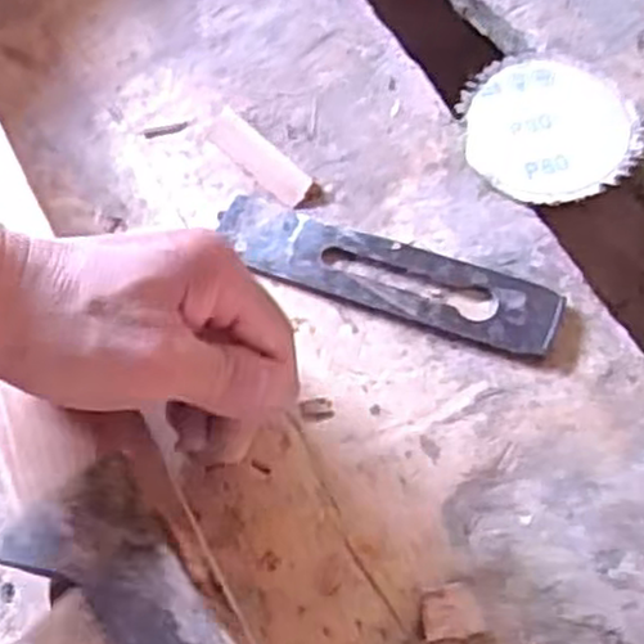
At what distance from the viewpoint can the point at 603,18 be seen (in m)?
0.531

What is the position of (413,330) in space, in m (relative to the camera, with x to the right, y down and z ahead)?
(0.043, 0.004, 0.447)

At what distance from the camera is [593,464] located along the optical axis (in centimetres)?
41.2

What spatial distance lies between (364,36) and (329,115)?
0.064 m

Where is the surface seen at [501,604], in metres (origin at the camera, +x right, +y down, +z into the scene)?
(0.073, 0.115, 0.390)

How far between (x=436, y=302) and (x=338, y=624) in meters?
0.153

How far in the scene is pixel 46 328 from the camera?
32.4 cm

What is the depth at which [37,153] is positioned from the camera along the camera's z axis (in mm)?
517

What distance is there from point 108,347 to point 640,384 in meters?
0.240

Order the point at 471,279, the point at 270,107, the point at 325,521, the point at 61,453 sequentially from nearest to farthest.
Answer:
the point at 61,453
the point at 325,521
the point at 471,279
the point at 270,107

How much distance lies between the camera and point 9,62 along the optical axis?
0.549 meters

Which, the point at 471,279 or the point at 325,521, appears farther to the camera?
the point at 471,279

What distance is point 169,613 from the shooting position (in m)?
0.318

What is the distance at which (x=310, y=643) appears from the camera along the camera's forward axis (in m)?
0.386

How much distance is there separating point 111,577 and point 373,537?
12.0cm

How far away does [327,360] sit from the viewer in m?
0.444

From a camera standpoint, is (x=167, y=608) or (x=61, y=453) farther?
(x=61, y=453)

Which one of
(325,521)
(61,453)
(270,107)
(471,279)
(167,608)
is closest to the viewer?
(167,608)

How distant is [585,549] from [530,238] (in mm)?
154

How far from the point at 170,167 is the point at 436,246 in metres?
0.149

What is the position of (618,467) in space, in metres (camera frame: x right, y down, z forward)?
(0.128, 0.063, 0.410)

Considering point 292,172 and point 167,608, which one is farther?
point 292,172

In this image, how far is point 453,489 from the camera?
41.1 centimetres
